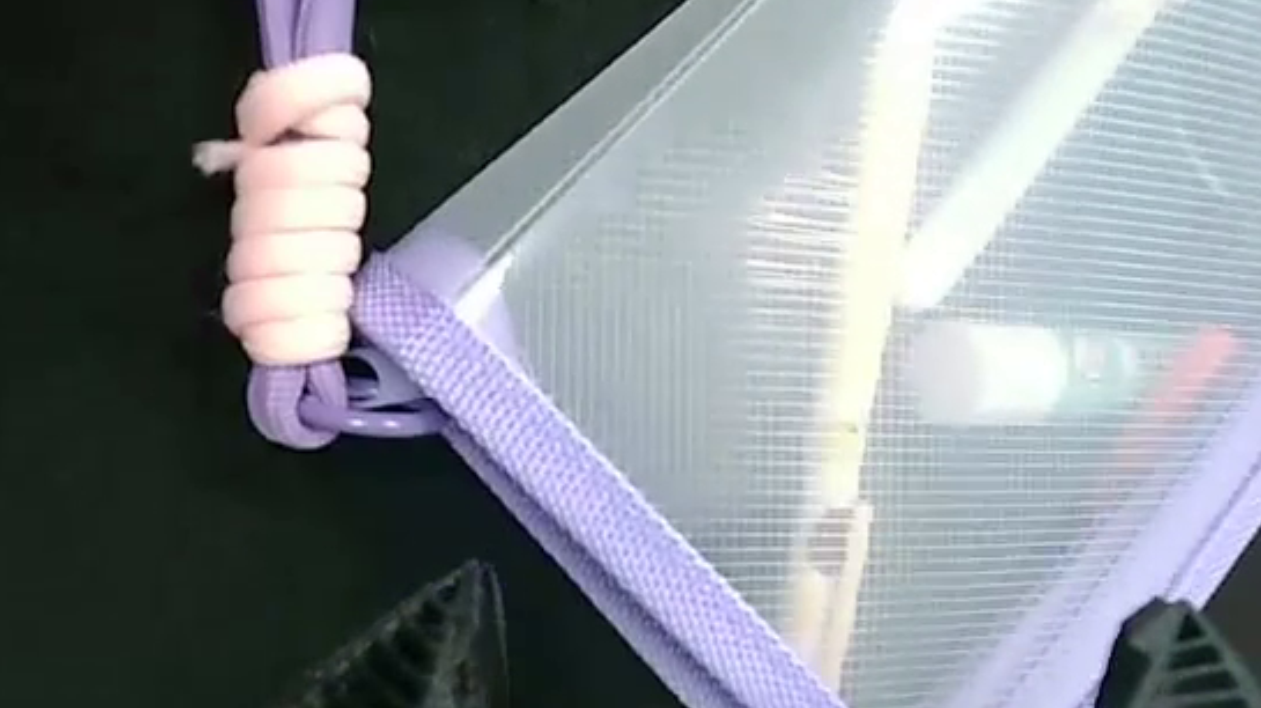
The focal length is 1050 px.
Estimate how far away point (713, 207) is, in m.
0.170
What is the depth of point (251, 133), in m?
0.133
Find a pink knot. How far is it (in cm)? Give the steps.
Location: (299, 172)
Endpoints: (282, 68), (282, 364)
Size in the image = 364 - 68 = 296 px
True size ≈ 3.6 cm
Depth = focal length · true size / size in the image = 1050 · 3.6 / 296 = 12.8 cm
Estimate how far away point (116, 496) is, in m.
0.141
